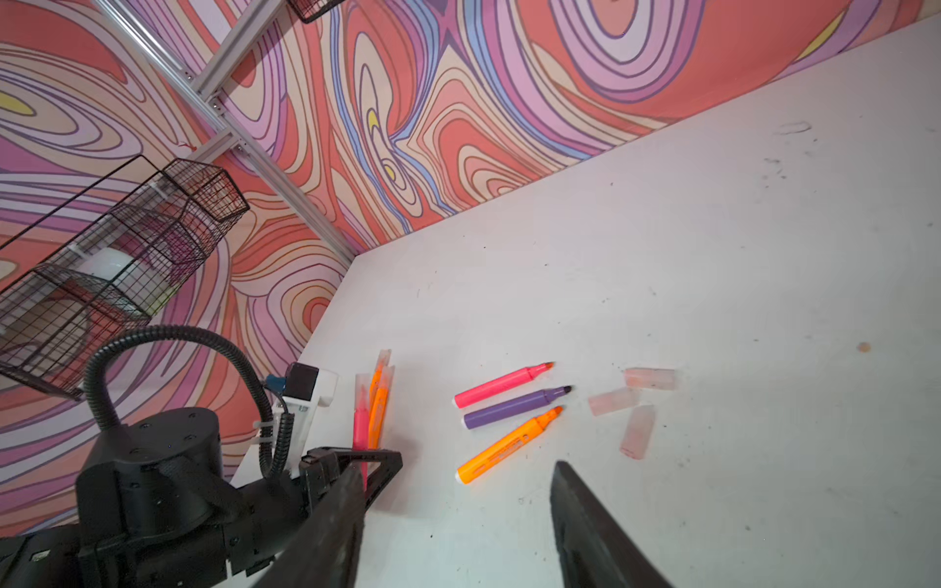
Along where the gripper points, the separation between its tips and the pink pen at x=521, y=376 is 219 mm.
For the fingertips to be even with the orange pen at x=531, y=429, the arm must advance 163 mm.
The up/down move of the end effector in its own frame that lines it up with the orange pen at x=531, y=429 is 163 mm down.
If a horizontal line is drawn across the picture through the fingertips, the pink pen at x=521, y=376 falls above it.
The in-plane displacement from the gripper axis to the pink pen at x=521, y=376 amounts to 79 mm to the right and 149 mm down.
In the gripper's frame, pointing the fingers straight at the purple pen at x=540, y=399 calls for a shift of 92 mm to the right and 149 mm down.
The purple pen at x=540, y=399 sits 328 mm from the camera.
